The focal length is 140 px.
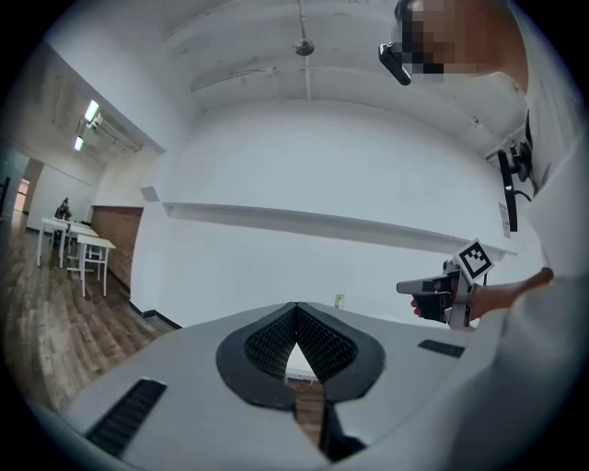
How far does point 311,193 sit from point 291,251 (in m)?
0.52

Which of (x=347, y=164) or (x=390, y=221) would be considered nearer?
(x=390, y=221)

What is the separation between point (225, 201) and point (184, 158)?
105.2 cm

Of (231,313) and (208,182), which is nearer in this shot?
(231,313)

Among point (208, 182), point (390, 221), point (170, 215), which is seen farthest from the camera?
point (170, 215)

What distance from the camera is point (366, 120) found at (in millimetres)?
1229

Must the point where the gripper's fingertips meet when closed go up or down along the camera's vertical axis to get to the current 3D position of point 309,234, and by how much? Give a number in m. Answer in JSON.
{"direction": "up", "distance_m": 0.061}

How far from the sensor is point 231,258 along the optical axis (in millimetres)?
1230

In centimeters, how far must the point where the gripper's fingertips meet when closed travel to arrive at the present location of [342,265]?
110.9

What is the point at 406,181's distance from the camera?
106.1cm

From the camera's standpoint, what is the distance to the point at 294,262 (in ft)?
3.84

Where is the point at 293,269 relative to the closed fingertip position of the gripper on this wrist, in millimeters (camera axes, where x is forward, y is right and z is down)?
(1051, -33, 245)

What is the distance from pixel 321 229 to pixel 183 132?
224.1cm

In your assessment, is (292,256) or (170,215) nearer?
(292,256)

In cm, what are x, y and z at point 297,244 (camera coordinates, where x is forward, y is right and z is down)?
(119.9, 1.5, 8.0)

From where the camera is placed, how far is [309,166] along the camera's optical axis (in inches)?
45.82

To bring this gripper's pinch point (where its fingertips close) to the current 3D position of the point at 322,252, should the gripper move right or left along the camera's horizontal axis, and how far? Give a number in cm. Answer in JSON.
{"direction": "right", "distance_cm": 21.8}

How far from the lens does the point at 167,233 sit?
4.492 feet

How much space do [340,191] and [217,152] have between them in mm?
1391

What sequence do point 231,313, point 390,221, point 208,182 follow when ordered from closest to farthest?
point 390,221 < point 231,313 < point 208,182

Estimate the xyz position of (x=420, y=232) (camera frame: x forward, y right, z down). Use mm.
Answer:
(1043, 1155, -26)

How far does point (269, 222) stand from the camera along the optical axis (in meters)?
1.26

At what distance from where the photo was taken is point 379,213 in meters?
1.03

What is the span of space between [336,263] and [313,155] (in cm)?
99.5

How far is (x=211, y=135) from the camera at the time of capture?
4.564ft

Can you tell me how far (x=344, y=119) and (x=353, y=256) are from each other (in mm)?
1498

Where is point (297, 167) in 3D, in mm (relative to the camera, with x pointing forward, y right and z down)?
(1170, 15, -601)
